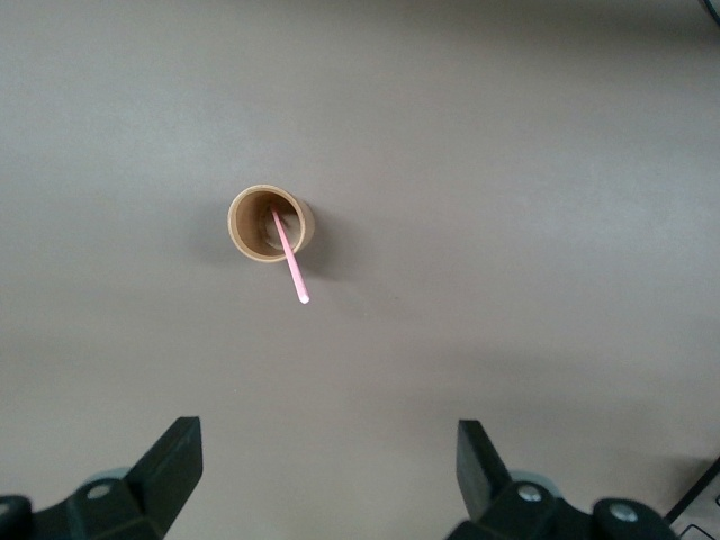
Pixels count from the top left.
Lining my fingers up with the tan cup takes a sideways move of 5 inches to the left.
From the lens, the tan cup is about 21 inches away.
